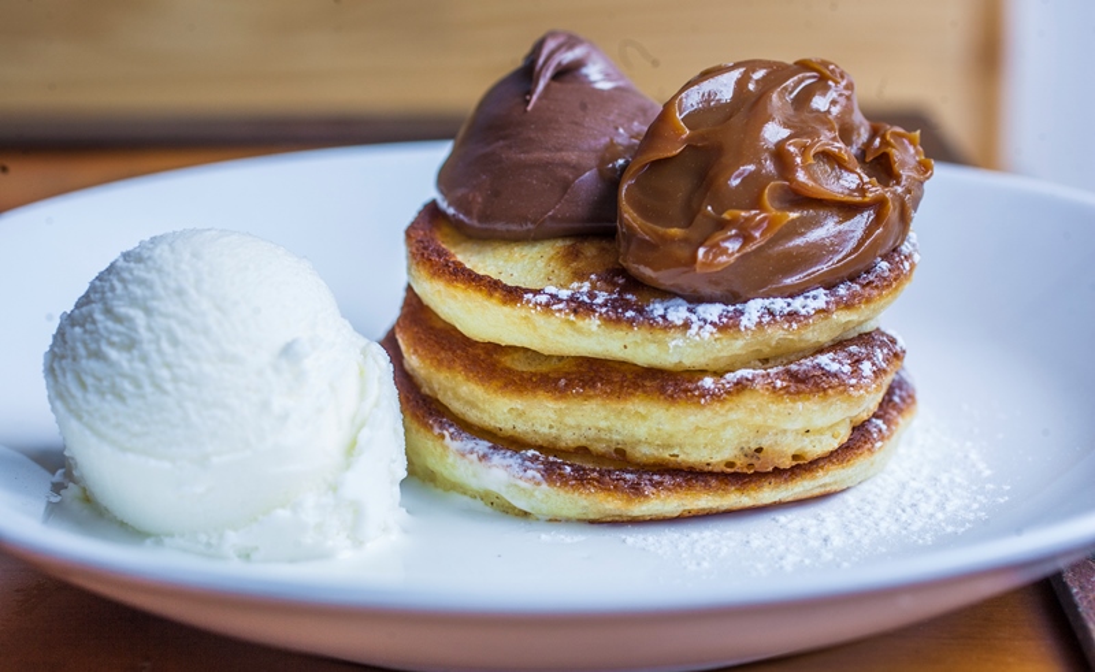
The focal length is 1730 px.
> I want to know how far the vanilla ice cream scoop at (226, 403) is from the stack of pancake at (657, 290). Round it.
0.07 m.
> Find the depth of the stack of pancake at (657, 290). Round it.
0.28 m.
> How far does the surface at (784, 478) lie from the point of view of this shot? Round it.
0.28 m.
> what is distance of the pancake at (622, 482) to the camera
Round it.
0.28 m.
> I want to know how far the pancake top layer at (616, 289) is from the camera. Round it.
0.28 m.
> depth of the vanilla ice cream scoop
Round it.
0.26 m.
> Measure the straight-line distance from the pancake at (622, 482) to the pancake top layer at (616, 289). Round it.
0.03 m.
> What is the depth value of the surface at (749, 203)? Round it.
0.27 m.
